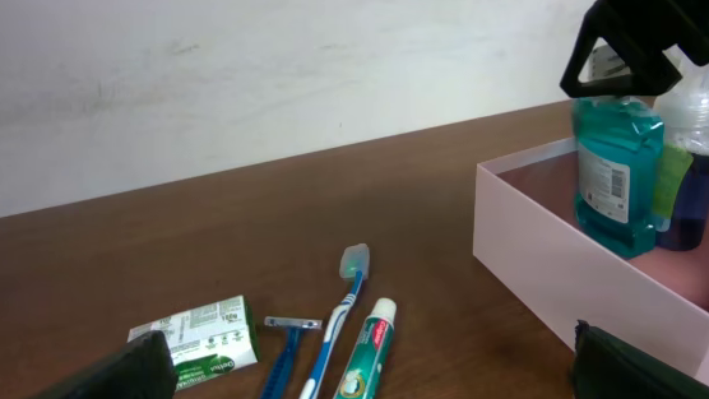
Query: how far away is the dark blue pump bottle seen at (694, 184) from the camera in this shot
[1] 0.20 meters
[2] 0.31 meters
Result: 2
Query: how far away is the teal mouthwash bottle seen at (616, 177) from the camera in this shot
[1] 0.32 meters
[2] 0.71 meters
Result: 1
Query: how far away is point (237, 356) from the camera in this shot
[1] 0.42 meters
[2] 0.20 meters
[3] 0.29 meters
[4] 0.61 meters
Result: 3
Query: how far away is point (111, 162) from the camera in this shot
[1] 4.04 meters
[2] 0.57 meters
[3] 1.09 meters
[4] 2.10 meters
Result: 2
